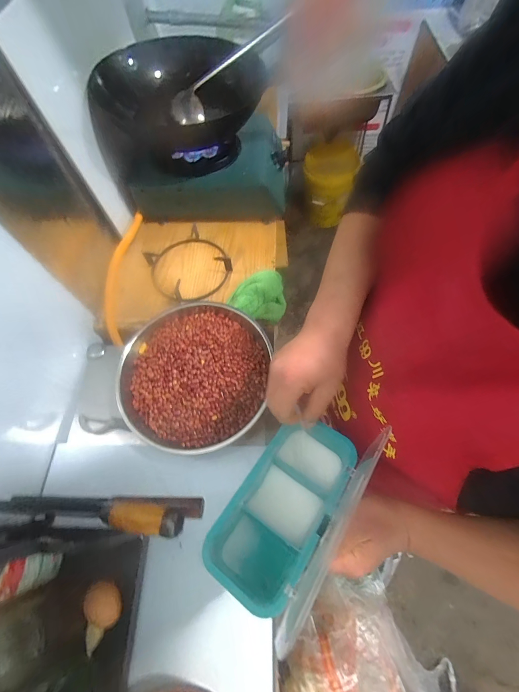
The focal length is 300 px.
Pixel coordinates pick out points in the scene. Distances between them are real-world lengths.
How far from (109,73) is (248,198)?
376 millimetres

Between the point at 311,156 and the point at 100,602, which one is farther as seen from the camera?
the point at 311,156

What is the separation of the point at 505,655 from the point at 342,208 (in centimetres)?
205.2

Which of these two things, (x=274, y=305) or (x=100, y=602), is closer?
(x=100, y=602)

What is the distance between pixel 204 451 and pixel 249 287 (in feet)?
1.187

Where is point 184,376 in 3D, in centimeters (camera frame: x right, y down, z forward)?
(-13.2, 5.3, 52.1)

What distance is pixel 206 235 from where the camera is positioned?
2.514ft

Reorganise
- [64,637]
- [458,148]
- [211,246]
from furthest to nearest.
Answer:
[211,246] → [64,637] → [458,148]

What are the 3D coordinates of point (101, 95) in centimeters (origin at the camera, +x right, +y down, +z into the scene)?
(-30.5, -48.2, 56.9)

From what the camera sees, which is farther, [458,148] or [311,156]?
[311,156]

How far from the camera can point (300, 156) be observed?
1.753 m

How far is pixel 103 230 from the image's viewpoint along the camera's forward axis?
0.710 meters

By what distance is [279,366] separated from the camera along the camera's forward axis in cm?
33.3

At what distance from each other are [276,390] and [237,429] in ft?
0.716

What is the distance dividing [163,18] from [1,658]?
1500 millimetres

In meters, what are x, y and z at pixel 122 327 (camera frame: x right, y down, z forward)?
(-0.307, -0.042, 0.664)

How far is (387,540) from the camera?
0.305 metres

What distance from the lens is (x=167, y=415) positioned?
1.696ft

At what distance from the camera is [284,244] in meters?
1.524

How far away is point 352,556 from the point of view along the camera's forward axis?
286 millimetres

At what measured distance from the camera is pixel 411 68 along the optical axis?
1.463 m

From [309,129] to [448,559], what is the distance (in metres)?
1.929

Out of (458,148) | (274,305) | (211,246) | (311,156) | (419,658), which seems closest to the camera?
(458,148)
